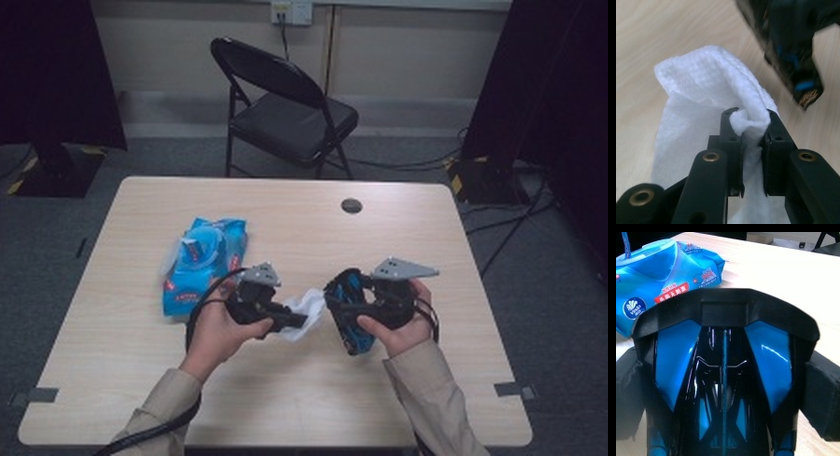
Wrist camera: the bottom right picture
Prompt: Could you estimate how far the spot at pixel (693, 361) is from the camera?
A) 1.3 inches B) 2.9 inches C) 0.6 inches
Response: B)

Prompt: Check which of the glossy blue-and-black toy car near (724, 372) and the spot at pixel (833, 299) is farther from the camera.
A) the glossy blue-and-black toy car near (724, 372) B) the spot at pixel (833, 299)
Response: B)

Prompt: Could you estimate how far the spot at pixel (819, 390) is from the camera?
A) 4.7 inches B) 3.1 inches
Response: B)

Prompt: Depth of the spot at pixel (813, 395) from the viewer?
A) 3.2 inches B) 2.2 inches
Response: A)

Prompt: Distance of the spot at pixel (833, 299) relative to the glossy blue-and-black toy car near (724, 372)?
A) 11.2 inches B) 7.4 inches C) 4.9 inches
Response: A)

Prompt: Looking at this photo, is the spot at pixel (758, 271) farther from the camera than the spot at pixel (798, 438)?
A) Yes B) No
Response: A)

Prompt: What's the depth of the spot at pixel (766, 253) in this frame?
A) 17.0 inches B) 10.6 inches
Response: A)

